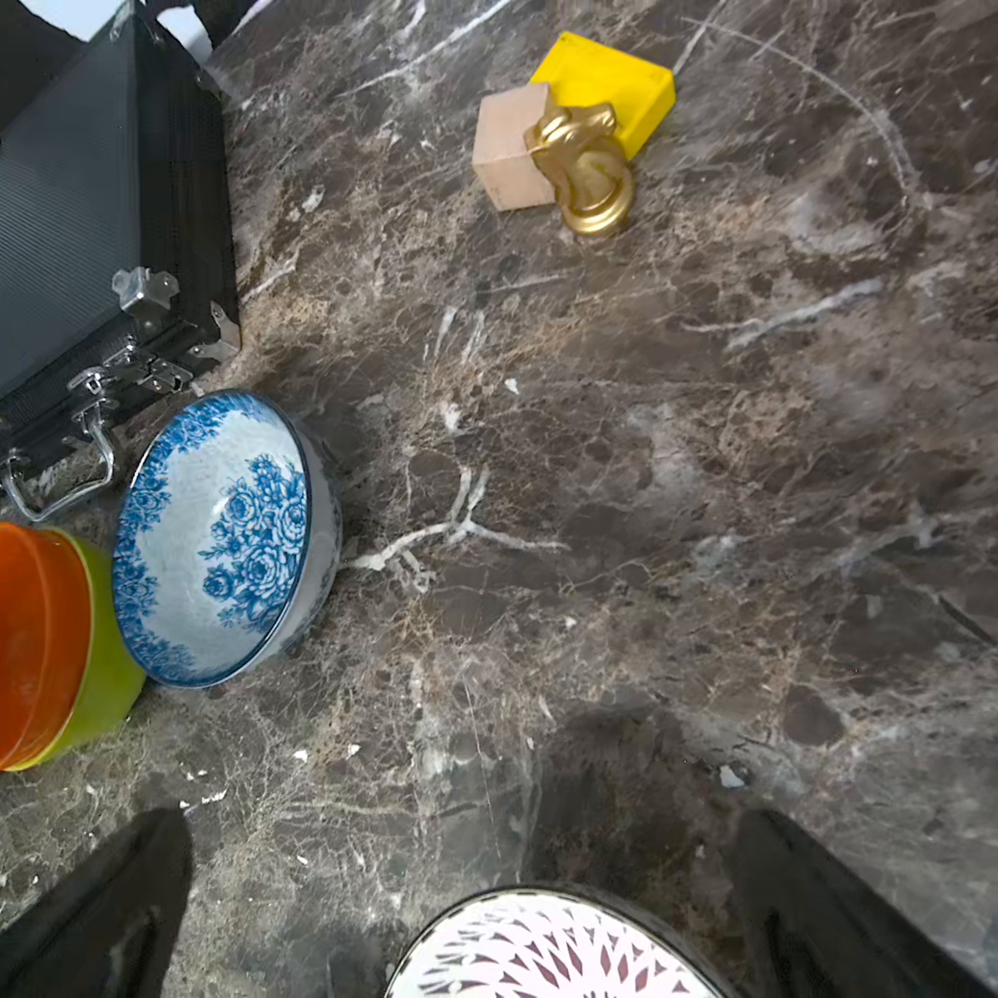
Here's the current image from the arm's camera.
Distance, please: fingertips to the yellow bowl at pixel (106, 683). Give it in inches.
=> The separation between the fingertips and the yellow bowl at pixel (106, 683) measures 9.5 in.
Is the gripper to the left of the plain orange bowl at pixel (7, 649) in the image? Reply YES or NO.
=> NO
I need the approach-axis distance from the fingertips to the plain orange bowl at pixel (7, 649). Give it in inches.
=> The forward offset of the plain orange bowl at pixel (7, 649) from the gripper's fingertips along the approach axis is 6.8 in.
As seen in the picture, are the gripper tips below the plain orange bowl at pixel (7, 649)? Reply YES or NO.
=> YES.
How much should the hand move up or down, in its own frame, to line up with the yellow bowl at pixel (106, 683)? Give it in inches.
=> For the arm to point straight at the yellow bowl at pixel (106, 683), its up/down shift in gripper coordinates is 4.0 in down.
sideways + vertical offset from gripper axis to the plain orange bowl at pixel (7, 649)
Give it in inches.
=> The sideways and vertical offset from the gripper's axis to the plain orange bowl at pixel (7, 649) is 9.5 in left and 4.2 in down.
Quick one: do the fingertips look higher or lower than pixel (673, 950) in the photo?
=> The fingertips are higher in the photo.
